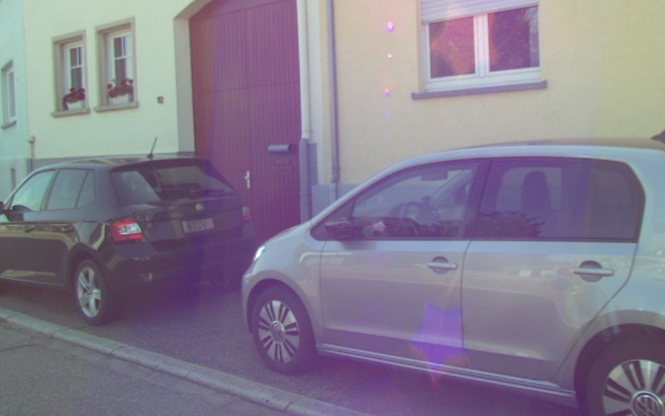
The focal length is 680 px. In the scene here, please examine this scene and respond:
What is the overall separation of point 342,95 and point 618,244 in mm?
5553

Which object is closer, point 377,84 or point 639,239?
point 639,239

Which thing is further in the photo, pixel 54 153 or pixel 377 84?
pixel 54 153

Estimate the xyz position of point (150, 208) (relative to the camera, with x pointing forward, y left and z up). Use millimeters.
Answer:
(6115, 1589, 6)

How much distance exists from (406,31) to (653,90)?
9.25ft

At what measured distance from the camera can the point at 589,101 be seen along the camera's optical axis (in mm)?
6373

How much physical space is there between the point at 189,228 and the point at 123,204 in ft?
1.97

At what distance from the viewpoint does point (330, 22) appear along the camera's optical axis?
820 cm

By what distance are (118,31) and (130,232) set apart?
640 centimetres

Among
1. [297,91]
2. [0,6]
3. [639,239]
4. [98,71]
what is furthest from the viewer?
[0,6]

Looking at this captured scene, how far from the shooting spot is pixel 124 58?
38.1 ft

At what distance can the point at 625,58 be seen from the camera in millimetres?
6132

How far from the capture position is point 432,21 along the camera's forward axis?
7.52 m

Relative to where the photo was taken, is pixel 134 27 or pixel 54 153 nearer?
pixel 134 27

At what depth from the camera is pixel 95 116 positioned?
12.0 metres

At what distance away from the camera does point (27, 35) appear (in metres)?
13.3

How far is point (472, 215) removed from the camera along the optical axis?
3.56 metres

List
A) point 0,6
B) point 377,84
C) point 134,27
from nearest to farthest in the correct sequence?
point 377,84, point 134,27, point 0,6

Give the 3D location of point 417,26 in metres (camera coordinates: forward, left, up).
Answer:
(7.53, -0.96, 1.99)

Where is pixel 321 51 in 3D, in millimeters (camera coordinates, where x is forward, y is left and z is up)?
(8462, 130, 1909)

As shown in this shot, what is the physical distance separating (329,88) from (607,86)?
346cm

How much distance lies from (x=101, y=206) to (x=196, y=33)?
16.4ft

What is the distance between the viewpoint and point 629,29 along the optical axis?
6099 mm
